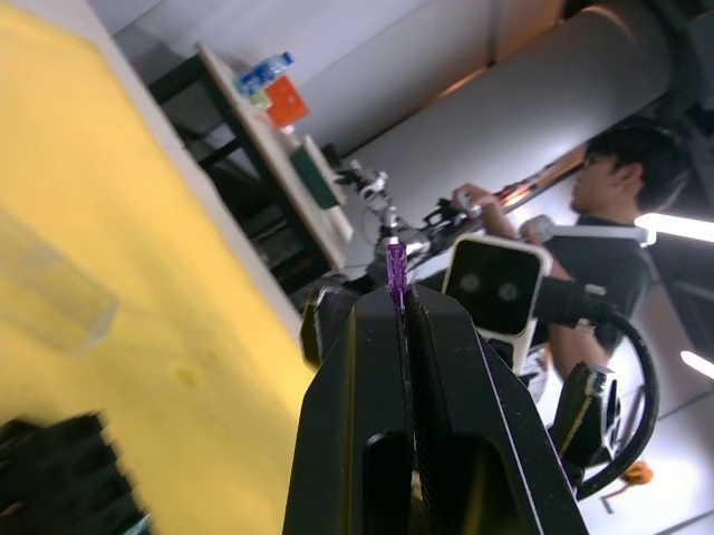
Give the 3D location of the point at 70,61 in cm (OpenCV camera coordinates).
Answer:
(-28.2, -20.3, 42.6)

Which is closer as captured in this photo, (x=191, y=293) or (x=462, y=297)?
(x=462, y=297)

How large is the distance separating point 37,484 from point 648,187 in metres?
1.140

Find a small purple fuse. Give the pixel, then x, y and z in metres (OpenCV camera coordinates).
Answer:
(397, 268), at (0.009, 0.000, 0.101)

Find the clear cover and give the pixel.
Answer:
(50, 297)

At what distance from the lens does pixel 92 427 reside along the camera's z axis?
0.182 m

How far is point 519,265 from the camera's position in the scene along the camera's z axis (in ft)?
0.712

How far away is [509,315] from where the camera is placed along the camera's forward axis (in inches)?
8.35

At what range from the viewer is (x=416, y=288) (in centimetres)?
9.3

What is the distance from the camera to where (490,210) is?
3.403 feet

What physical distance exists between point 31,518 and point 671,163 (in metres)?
1.175

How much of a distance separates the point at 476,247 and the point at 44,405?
0.724ft

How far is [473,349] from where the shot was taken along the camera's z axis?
0.231 feet

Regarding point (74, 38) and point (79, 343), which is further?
point (74, 38)

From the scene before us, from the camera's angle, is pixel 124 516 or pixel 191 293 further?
pixel 191 293

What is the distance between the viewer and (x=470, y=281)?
0.224 metres

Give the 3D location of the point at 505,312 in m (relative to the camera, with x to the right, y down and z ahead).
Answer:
(0.073, 0.022, 0.214)

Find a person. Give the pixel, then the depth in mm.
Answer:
[625,188], 973 mm

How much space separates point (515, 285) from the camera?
0.709 ft

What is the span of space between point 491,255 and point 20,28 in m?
0.433
